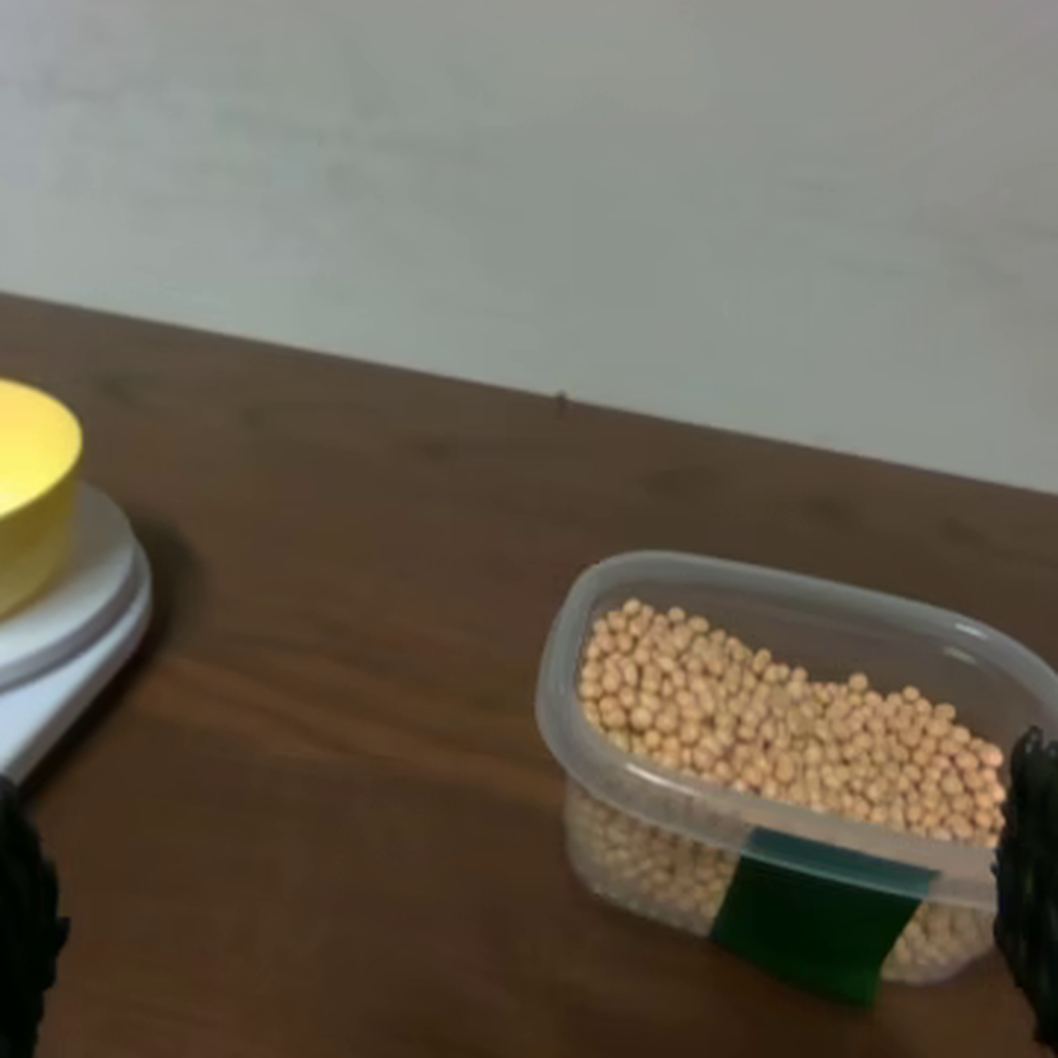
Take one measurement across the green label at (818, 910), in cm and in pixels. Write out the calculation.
Actual size: about 4.4 cm
Edge pixels: (734, 879), (894, 939)
Size in the image = sqrt((894 - 734)^2 + (939 - 879)^2) = 171 px
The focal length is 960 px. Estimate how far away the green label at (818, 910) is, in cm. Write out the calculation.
Distance from the camera = focal length * actual size / size in the image = 960 * 4.4 / 171 = 24.7 cm
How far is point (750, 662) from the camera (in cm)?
31.2
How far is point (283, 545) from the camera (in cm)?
44.0
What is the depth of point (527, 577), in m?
0.440
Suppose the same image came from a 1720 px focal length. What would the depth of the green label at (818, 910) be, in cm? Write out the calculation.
Distance from the camera = focal length * actual size / size in the image = 1720 * 4.4 / 171 = 44.3 cm
